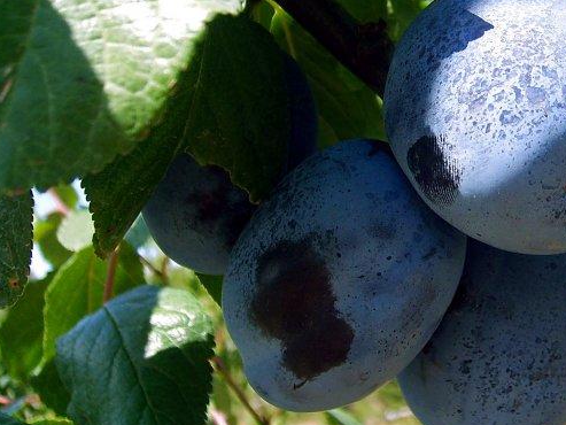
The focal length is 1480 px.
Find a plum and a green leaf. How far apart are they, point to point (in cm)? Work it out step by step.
Plum: at (525, 111), depth ≈ 22.9 cm
Green leaf: at (204, 126), depth ≈ 25.7 cm
Offset in the image plane ≈ 5.4 cm
Depth offset = 25.7 − 22.9 = 2.8 cm
Straight-line distance = √(offset in the image plane² + depth offset²) = √(5.4² + 2.8²) = 6.1 cm
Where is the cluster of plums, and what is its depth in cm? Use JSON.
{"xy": [460, 222], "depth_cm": 23.8}
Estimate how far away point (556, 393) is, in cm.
27.4
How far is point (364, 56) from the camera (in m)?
0.268
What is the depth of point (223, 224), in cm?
27.3
